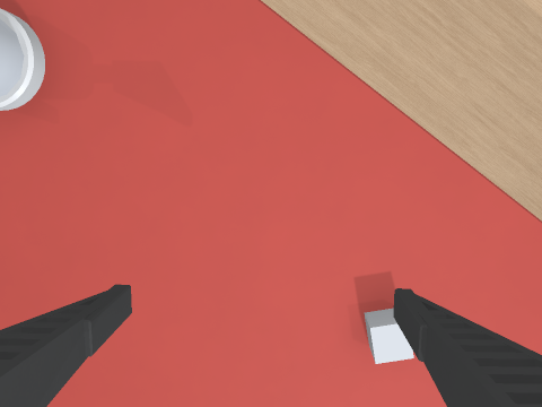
The scene depth at the block located at (386, 337) is 38.0 cm.
Measured point to point, the block located at (386, 337) and pixel (182, 353) are 20.3 cm apart.
The image puts pixel (521, 330) at a depth of 40.6 cm.
The distance of pixel (147, 150) from pixel (438, 187) is about 27.7 cm.
A straight line from pixel (32, 129) to pixel (395, 26) would be 82.2 cm long.
The z-distance from the camera to pixel (395, 26) is 96.0 cm.
From the viewpoint of this photo, pixel (194, 317) is 42.6 cm away.
The image puts pixel (147, 150) at a depth of 40.6 cm.
